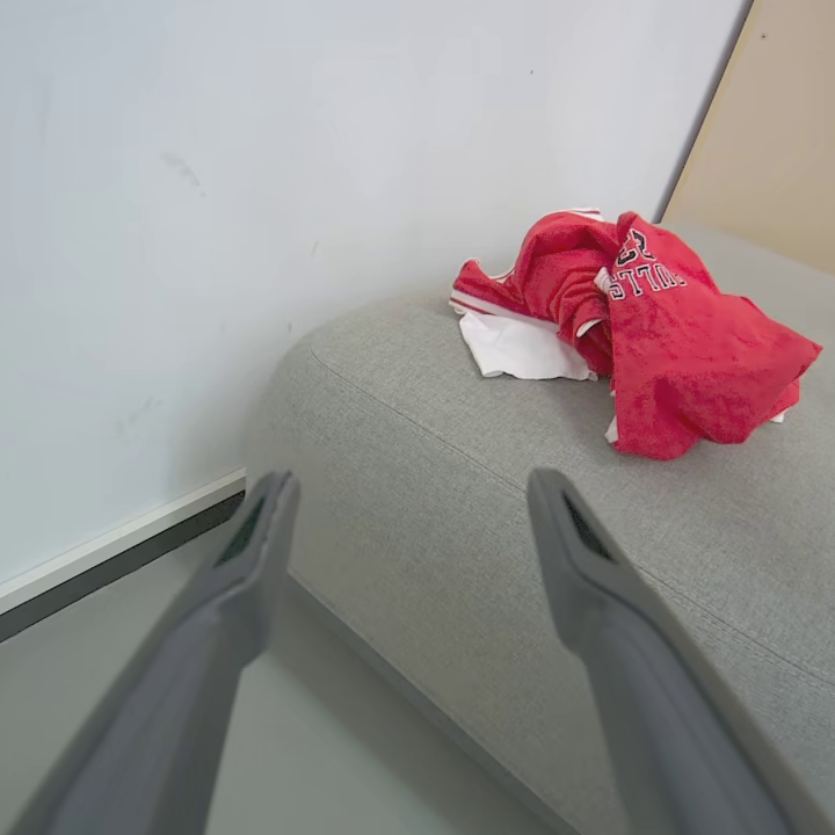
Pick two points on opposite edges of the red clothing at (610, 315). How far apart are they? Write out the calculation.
True span ≈ 23.1 cm
Edges: (521, 247), (756, 426)
Apparent span = √((756 - 521)² + (426 - 247)²) = 295 px
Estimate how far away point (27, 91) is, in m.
0.363
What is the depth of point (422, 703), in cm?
53.0
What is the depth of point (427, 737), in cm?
57.8
